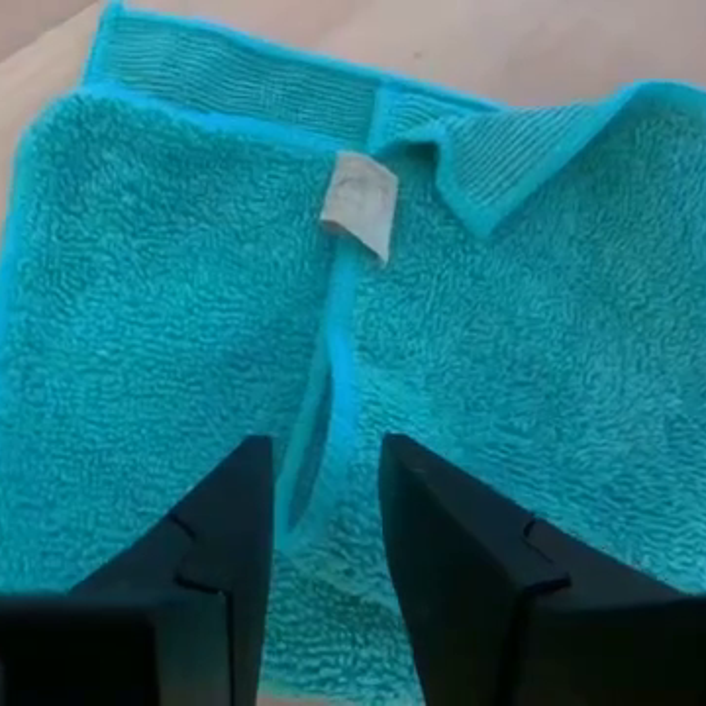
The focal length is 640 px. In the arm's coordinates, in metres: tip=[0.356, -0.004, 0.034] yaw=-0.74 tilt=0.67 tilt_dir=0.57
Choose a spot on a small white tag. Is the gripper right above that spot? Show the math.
Small white tag: pixel (359, 204)
Where the gripper would land: (284, 487)
Gap right in the image ≈ 0.020 m
Gap up in the image ≈ 0.068 m
Image right, in the arm's axes = (cos(yaw), sin(yaw)) = (cos(-0.74), sin(-0.74)) = (0.738, -0.674)
Image up, in the arm's axes = (-sin(yaw), cos(yaw)) = (0.674, 0.738)
Move = gap right * image right + gap up * image up = 0.020 * (0.738, -0.674) + 0.068 * (0.674, 0.738) = (0.061, 0.037) m
New position = tip + move = (0.356, -0.004) + (0.061, 0.037) = (0.417, 0.033) m
Length of the move = sqrt(0.061^2 + 0.037^2) = 0.071 m
Lined up (within 0.02 m)? 0.071 >= 0.02, so no
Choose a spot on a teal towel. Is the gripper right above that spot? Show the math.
Teal towel: pixel (202, 324)
Where the gripper would land: (284, 487)
Gap right in the image ≈ -0.017 m
Gap up in the image ≈ 0.038 m
Image right, in the arm's axes = (cos(yaw), sin(yaw)) = (cos(-0.74), sin(-0.74)) = (0.738, -0.674)
Image up, in the arm's axes = (-sin(yaw), cos(yaw)) = (0.674, 0.738)
Move = gap right * image right + gap up * image up = -0.017 * (0.738, -0.674) + 0.038 * (0.674, 0.738) = (0.013, 0.040) m
New position = tip + move = (0.356, -0.004) + (0.013, 0.040) = (0.369, 0.036) m
Length of the move = sqrt(0.013^2 + 0.040^2) = 0.042 m
Lined up (within 0.02 m)? 0.042 >= 0.02, so no
